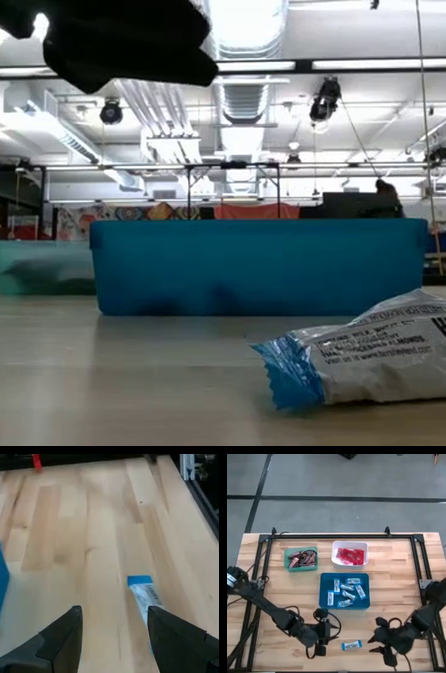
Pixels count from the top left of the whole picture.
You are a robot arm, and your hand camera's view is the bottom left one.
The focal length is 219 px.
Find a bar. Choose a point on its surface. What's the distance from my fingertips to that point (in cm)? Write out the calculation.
Where the fingertips would meet: at (116, 614), depth ≈ 11.0 cm
Bar: at (146, 594), depth ≈ 23.6 cm
Forward = object depth - fingertip depth = 23.6 - 11.0 = 12.6 cm
Right of the fingertips ≈ 4.4 cm
Down from the fingertips ≈ 0.0 cm
Straight-line distance = √(forward² + right² + down²) = √(12.6² + 4.4² + 0.0²) = 13.3 cm
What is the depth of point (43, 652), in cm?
6.2
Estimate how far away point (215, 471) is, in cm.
48.8
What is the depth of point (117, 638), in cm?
22.6
